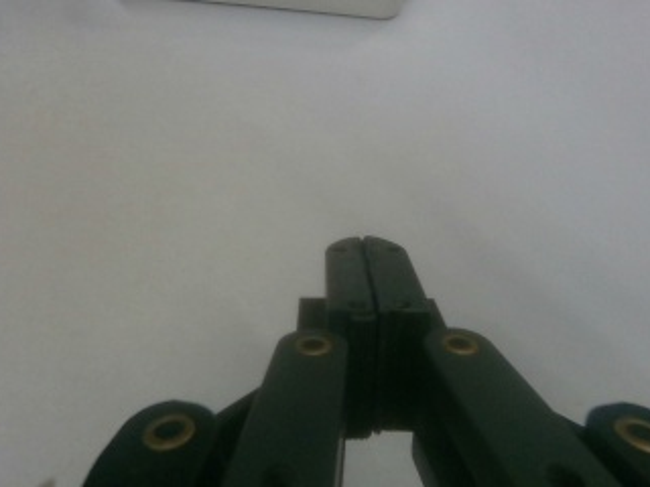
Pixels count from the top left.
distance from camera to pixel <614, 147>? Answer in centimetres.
Depth: 22.5 centimetres.
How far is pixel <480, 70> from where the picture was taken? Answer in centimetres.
Somewhere near 24.4 centimetres.
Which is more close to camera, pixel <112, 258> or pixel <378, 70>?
Pixel <112, 258>.
